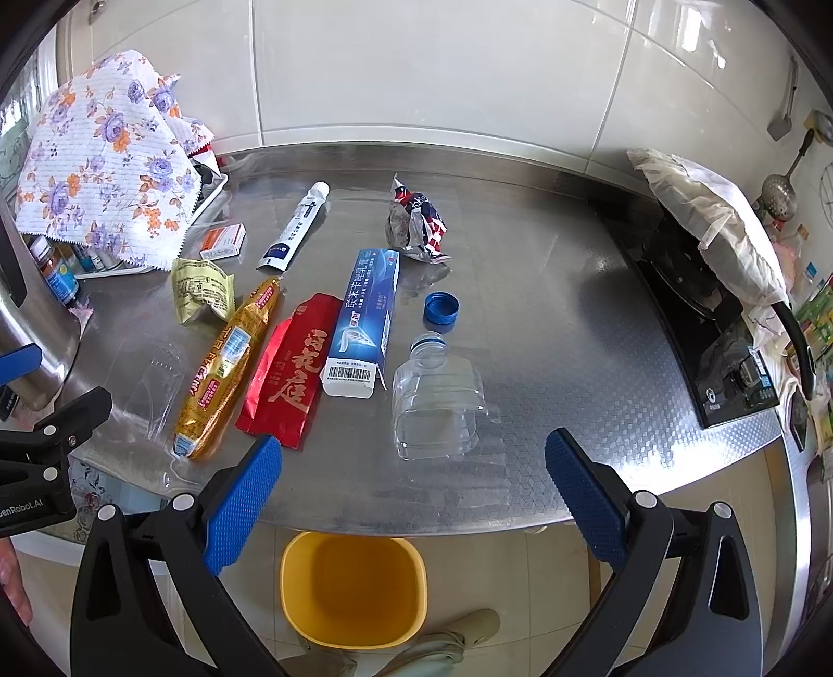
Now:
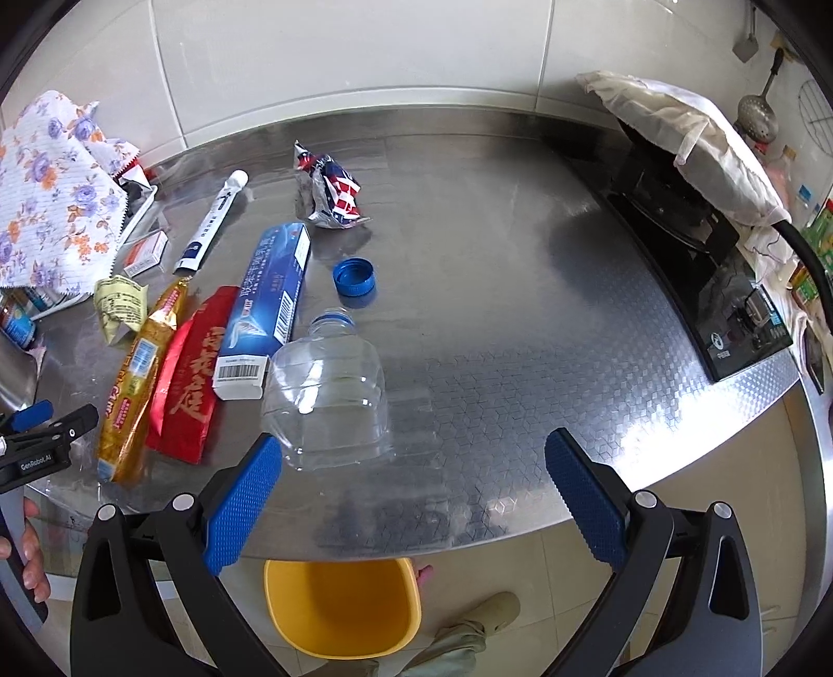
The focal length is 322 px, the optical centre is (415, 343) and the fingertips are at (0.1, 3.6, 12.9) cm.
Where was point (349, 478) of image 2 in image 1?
[436, 468]
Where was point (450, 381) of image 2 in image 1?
[513, 402]
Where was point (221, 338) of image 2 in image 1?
[323, 340]
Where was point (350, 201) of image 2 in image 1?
[438, 240]
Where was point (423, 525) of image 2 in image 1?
[488, 508]
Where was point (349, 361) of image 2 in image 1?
[464, 377]
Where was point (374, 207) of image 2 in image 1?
[451, 246]
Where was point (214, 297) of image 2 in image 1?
[312, 302]
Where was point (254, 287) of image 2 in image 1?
[360, 302]
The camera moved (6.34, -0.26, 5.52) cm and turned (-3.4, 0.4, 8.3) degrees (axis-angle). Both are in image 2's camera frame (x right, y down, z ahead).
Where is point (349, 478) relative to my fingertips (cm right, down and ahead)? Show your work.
Match in image 1: (436, 468)
Lens distortion: too large to triangulate
Estimated depth ≈ 17.1 cm
Right of the camera ≈ -3.9 cm
Down from the camera ≈ 7.8 cm
From the fingertips = (right, down, depth) − fingertips = (-3.9, 7.8, 17.1) − (0.1, 3.6, 12.9) = (-4.0, 4.2, 4.2) cm
Between the fingers? no
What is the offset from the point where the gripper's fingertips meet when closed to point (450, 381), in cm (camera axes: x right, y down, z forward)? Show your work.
Match in image 1: (513, 402)
Lens distortion: too large to triangulate
Estimated depth ≈ 20.6 cm
Right of the camera = (x − centre x) × depth ÷ focal length = (450 − 415) × 20.6 ÷ 322 = 2.2 cm
Down from the camera = (y − centre y) × depth ÷ focal length = (381 − 343) × 20.6 ÷ 322 = 2.4 cm
From the fingertips = (right, down, depth) − fingertips = (2.2, 2.4, 20.6) − (0.1, 3.6, 12.9) = (2.1, -1.2, 7.7) cm
Between the fingers? no
